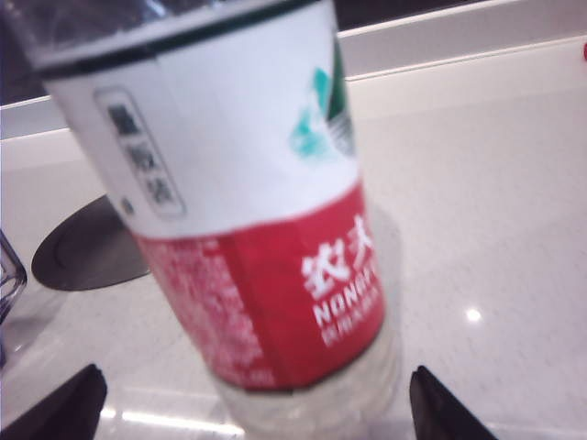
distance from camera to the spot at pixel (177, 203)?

Around 3.3 inches

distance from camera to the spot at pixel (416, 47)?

Around 19.3 inches

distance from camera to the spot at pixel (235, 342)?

Around 4.0 inches

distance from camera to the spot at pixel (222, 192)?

Around 3.2 inches

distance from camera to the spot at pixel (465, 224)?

Around 8.9 inches

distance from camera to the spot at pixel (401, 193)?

Around 10.6 inches

